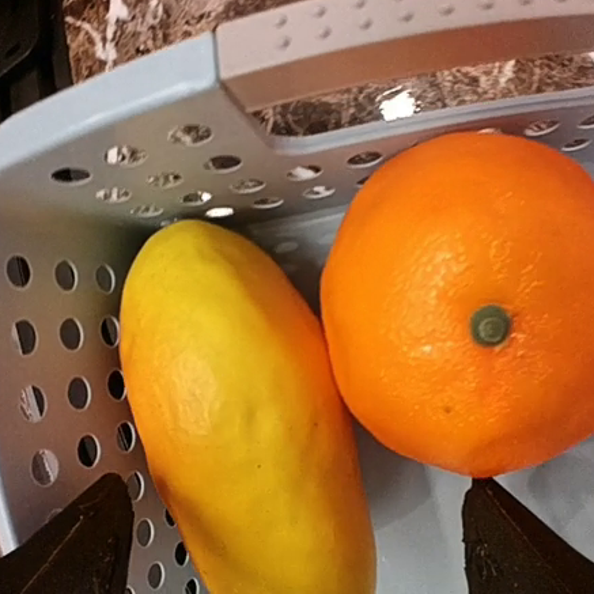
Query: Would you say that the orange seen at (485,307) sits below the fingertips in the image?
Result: No.
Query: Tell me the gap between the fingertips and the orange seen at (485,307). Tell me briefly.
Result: Measured from the fingertips, the orange seen at (485,307) is 5.8 centimeters away.
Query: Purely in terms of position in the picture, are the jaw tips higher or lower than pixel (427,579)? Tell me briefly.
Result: The jaw tips are higher in the picture.
